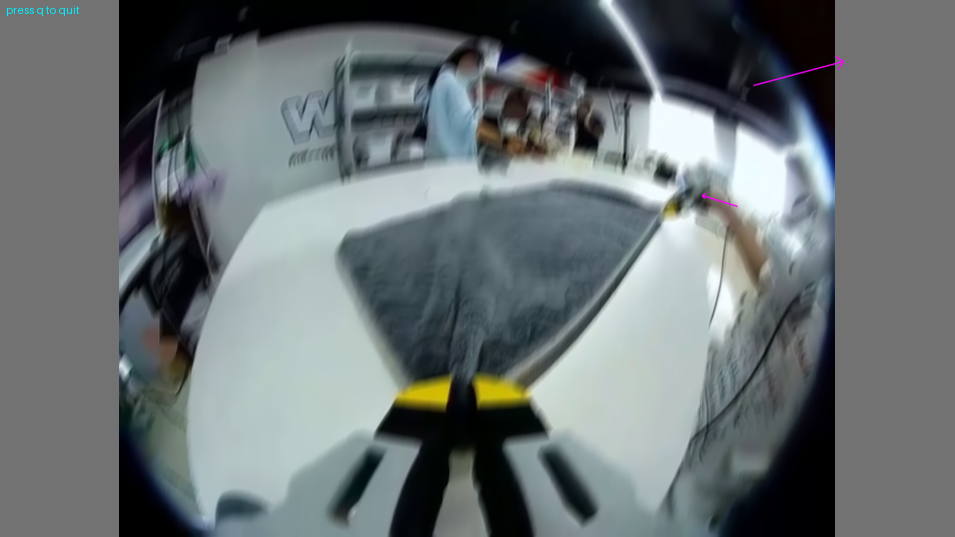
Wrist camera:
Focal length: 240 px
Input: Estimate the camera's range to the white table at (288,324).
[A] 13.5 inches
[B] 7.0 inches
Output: [B] 7.0 inches
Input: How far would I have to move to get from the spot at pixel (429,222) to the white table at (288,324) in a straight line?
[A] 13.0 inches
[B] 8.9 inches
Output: [B] 8.9 inches
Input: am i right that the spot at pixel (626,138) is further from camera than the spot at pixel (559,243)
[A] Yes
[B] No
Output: [A] Yes
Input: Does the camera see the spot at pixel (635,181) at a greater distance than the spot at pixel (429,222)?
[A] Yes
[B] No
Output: [A] Yes
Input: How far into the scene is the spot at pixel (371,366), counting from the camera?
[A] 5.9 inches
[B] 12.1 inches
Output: [A] 5.9 inches
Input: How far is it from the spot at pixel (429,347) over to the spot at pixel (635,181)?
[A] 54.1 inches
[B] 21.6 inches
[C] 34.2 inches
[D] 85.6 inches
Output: [A] 54.1 inches
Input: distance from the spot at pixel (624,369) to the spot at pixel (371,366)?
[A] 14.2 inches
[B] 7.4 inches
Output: [B] 7.4 inches
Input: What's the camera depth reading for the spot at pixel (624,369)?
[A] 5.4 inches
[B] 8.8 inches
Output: [A] 5.4 inches
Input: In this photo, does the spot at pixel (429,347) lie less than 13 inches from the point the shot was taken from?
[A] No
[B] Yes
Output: [B] Yes
